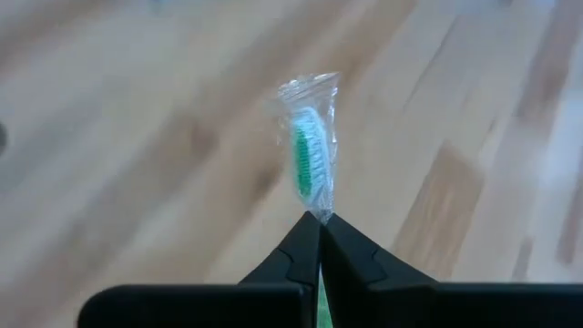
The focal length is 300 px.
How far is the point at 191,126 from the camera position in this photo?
19.3cm

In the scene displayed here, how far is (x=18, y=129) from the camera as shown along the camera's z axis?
0.17 metres

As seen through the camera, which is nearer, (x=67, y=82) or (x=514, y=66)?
(x=67, y=82)

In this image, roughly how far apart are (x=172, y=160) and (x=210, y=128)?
3.3 cm

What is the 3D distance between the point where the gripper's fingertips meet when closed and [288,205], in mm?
81

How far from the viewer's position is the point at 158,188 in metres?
0.17

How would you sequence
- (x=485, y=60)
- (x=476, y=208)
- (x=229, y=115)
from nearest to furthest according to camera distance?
(x=229, y=115) < (x=476, y=208) < (x=485, y=60)

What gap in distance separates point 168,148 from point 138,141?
0.74 inches

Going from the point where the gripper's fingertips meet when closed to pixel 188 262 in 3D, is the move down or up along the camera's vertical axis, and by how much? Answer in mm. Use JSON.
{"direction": "down", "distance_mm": 35}

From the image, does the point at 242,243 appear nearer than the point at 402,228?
Yes

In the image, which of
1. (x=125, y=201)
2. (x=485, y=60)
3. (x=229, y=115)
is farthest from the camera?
(x=485, y=60)

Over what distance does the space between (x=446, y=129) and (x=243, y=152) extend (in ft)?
0.55

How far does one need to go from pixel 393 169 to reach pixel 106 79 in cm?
20.6

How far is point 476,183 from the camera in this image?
0.759 feet

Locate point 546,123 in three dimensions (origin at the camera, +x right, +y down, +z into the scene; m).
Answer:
(0.238, -0.041, 0.275)

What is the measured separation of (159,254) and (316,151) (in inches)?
4.68

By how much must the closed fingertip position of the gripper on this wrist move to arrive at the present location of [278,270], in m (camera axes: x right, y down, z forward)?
(-0.013, 0.003, -0.046)

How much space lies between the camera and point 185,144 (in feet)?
0.61

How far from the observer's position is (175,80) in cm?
20.1

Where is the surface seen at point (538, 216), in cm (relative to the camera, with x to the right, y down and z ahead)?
(19.7, 4.0, 23.4)

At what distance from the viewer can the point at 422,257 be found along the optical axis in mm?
199

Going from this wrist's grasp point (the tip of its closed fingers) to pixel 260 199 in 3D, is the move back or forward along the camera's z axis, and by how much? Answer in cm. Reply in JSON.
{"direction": "forward", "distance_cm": 7.7}

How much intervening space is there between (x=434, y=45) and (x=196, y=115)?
22.7cm

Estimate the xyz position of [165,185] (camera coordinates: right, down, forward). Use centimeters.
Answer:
(-7.7, 1.1, 17.6)

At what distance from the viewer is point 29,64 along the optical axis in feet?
0.60

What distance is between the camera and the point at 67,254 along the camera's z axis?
153 mm

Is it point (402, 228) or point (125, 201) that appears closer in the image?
point (125, 201)
